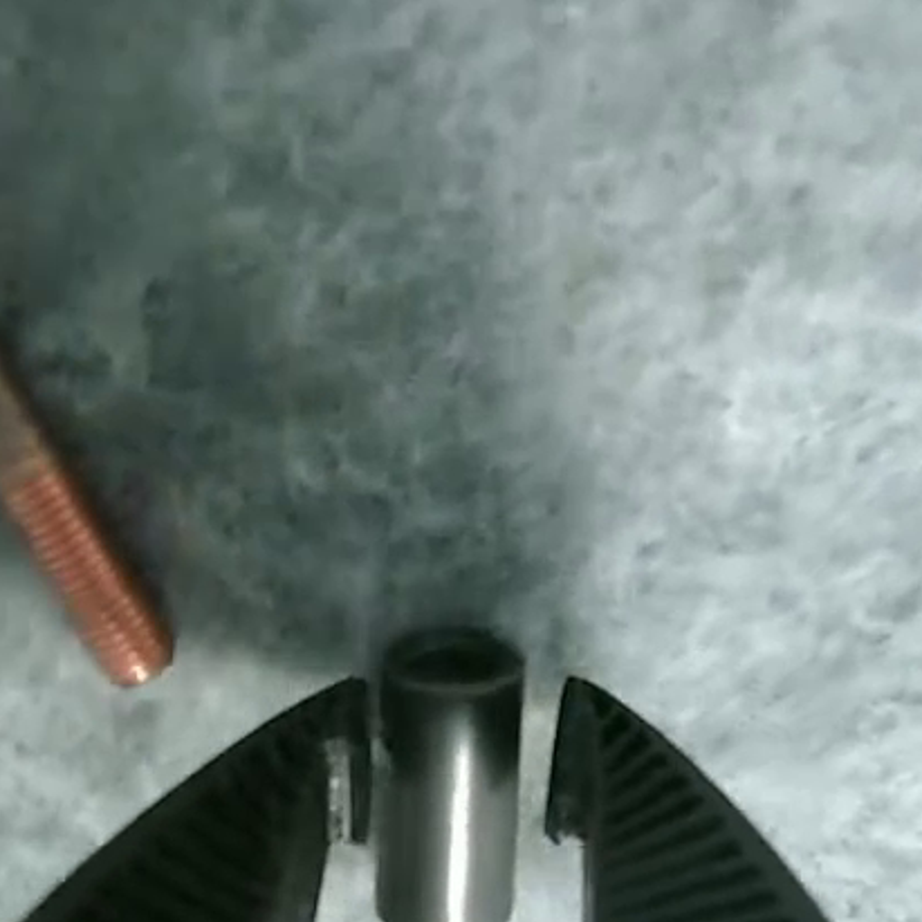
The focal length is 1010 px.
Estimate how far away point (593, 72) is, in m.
0.109
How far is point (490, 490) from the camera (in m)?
0.120
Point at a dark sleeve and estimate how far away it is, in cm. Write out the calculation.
Pixel: (452, 813)
Edges: (376, 786), (517, 791)
Apparent size = sqrt((517 - 376)**2 + (791 - 786)**2) = 141 px
Real size ~ 1.6 cm
Depth = focal length * real size / apparent size = 1010 * 1.6 / 141 = 11.5 cm
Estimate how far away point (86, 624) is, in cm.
11.8
